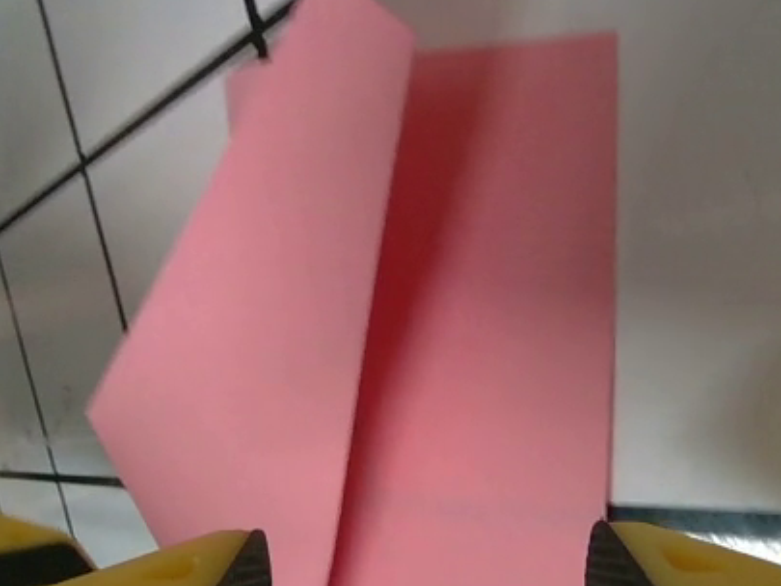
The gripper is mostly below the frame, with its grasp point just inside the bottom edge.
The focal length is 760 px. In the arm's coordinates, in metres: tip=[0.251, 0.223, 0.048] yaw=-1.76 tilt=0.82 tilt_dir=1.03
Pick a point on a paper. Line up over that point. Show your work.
Paper: pixel (475, 459)
Where the gripper would land: (594, 469)
Offset right in the picture ≈ -0.023 m
Offset up in the picture ≈ -0.005 m
Picture right, in the arm's axes = (cos(yaw), sin(yaw)) = (cos(-1.76), sin(-1.76)) = (-0.188, -0.982)
Picture up, in the arm's axes = (-sin(yaw), cos(yaw)) = (0.982, -0.188)
Move = offset right × picture right + offset up × picture up = -0.023 × (-0.188, -0.982) + (-0.005) × (0.982, -0.188) = (-0.001, 0.024) m
New position = tip + move = (0.251, 0.223) + (-0.001, 0.024) = (0.250, 0.247) m
Distance to move = √((-0.001)² + 0.024²) = 0.024 m
Lined up before the move (within 0.02 m)? 0.024 ≥ 0.02, so no
